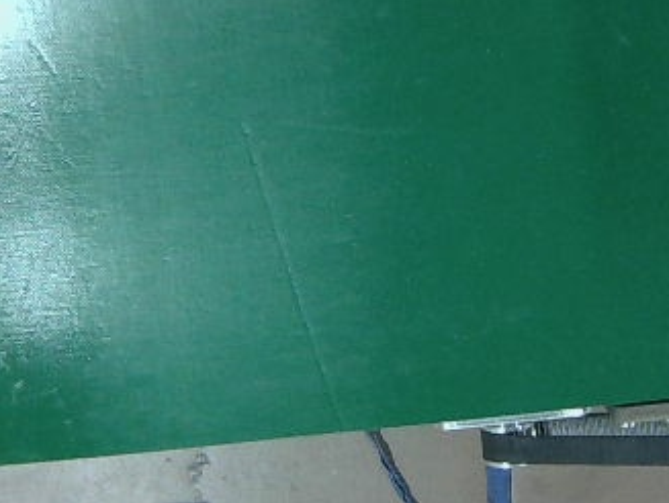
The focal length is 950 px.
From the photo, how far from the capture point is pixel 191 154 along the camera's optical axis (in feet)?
0.993

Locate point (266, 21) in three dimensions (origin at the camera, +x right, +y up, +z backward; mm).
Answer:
(-21, 71, -294)

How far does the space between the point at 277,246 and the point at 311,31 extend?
6.8 cm

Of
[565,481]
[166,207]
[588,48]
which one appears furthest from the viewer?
[565,481]

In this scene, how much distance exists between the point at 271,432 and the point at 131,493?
112 mm

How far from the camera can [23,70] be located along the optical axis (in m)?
0.305

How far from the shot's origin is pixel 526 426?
0.327 m

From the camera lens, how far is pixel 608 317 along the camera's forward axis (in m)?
0.293

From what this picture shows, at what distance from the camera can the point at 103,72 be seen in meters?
0.302

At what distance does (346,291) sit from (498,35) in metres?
0.093

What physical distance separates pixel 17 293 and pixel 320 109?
112 millimetres

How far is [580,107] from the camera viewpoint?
28.8 centimetres

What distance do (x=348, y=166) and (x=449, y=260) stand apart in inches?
1.70

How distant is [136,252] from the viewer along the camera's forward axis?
0.308 metres

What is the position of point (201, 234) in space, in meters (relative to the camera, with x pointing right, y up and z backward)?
(-0.042, 0.006, -0.305)

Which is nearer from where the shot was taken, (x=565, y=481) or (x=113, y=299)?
(x=113, y=299)

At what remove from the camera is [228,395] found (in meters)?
0.309

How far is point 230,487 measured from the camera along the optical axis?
0.389 metres

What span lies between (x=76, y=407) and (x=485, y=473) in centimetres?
15.8

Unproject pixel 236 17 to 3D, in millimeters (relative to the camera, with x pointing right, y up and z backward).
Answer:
(-30, 73, -295)

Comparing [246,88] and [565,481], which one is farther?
[565,481]

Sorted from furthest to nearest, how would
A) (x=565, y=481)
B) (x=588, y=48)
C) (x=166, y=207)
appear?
(x=565, y=481) > (x=166, y=207) > (x=588, y=48)
